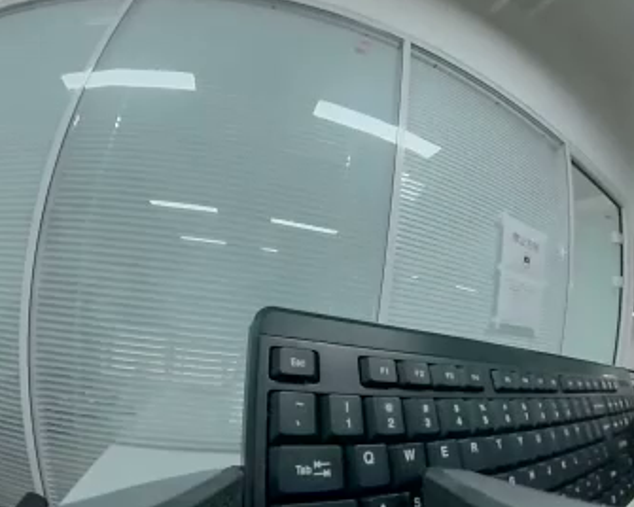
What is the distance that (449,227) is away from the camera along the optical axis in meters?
1.02

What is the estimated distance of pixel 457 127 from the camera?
3.715 feet

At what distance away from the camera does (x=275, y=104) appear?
93.2 centimetres

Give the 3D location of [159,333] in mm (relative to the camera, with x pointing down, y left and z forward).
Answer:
(203, 440, 719)

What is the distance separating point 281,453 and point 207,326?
0.75 metres

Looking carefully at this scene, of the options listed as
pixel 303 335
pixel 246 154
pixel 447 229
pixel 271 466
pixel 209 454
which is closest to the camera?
pixel 271 466

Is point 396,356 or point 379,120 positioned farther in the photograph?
point 379,120

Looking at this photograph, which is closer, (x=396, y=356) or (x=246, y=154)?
(x=396, y=356)

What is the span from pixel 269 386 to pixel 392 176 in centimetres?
99.4

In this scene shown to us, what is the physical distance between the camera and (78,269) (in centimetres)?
69.6

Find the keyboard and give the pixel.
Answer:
(479, 422)

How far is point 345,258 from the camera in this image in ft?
2.92

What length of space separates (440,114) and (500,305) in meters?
0.82

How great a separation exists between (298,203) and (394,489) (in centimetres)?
84.9

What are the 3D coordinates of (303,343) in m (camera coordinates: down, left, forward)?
(0.032, 0.005, 0.100)

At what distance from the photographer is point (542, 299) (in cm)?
111.4

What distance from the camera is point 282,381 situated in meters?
0.09

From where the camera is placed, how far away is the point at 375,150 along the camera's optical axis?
99.3 centimetres
